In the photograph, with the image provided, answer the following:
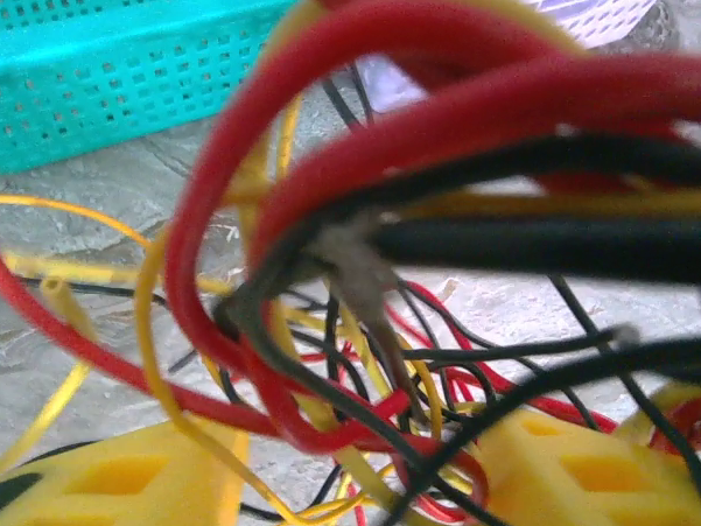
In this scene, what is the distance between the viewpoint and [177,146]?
10.78 inches

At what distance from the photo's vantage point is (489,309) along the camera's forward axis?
0.843 ft

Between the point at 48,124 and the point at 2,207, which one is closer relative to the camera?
the point at 48,124

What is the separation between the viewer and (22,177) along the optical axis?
9.97 inches

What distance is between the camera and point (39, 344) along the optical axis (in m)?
0.22

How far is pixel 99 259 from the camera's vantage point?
241 millimetres

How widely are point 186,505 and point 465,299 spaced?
21.1 centimetres

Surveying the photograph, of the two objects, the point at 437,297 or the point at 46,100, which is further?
the point at 437,297

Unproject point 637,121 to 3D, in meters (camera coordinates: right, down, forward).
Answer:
(0.030, -0.015, 0.046)

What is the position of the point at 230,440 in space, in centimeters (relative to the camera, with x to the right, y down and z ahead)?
(-2.3, 3.4, 8.7)

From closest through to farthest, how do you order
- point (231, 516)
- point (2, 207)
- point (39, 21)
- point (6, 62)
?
point (231, 516), point (6, 62), point (2, 207), point (39, 21)

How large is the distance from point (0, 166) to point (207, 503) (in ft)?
0.81

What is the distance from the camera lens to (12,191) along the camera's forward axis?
0.25 metres

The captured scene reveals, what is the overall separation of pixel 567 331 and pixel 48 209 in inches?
11.64

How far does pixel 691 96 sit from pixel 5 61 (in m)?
0.20

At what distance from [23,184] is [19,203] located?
12 mm

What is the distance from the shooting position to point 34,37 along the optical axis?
16.2 centimetres

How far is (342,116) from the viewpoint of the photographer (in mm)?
290

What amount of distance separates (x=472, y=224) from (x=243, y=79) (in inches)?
9.42

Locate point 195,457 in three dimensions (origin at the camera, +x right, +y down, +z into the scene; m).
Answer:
(-0.024, 0.031, 0.072)

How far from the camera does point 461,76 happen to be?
0.168 ft

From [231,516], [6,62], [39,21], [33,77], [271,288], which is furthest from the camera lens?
[39,21]

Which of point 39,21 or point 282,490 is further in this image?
point 39,21
